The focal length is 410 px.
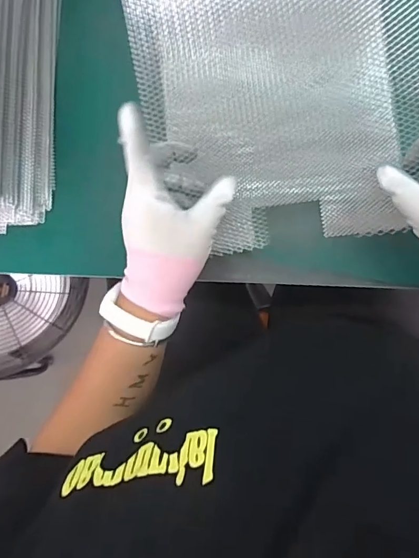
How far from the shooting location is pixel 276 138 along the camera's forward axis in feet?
1.262

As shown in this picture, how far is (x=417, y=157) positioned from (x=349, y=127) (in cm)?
7.2

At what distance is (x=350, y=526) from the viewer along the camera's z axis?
0.231 meters

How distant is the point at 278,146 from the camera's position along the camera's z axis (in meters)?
0.388

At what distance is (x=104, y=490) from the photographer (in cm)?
26.9

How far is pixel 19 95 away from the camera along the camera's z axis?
1.456 feet

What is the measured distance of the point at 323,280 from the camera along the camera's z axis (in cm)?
44.3

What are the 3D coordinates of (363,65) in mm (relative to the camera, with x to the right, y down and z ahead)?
(139, -192, 336)

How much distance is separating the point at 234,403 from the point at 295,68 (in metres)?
0.291

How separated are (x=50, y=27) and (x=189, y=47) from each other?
0.237 meters

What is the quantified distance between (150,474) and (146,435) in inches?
1.28

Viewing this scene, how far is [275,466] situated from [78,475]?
0.123 metres

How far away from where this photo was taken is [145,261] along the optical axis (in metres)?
0.359

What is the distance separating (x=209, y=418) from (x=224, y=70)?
28.9cm

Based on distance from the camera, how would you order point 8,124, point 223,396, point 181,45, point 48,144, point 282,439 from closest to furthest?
point 282,439
point 223,396
point 181,45
point 8,124
point 48,144

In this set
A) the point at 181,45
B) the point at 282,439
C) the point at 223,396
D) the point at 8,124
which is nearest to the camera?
the point at 282,439

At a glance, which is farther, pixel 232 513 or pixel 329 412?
pixel 329 412

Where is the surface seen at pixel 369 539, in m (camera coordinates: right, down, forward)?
(0.085, 0.134, 0.228)

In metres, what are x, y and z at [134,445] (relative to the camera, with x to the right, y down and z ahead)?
(-0.047, 0.107, 0.293)

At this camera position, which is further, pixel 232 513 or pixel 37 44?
pixel 37 44

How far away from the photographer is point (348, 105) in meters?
0.357

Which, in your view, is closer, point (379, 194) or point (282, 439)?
point (282, 439)

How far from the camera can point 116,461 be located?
0.284 metres
